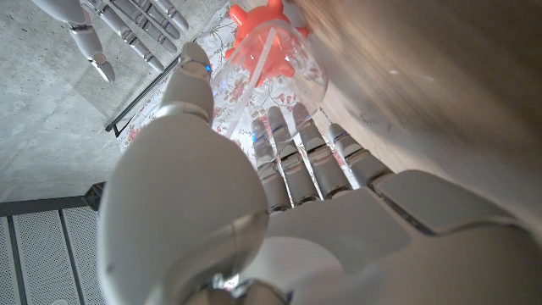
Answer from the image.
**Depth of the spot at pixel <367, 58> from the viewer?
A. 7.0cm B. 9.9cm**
B

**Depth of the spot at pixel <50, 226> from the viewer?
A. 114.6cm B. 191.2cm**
A

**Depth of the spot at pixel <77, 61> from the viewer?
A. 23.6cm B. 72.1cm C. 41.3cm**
B

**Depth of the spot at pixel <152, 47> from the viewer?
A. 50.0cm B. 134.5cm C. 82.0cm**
C

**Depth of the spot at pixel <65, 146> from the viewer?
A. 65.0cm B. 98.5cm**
B

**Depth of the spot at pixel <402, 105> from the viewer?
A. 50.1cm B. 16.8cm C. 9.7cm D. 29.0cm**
C

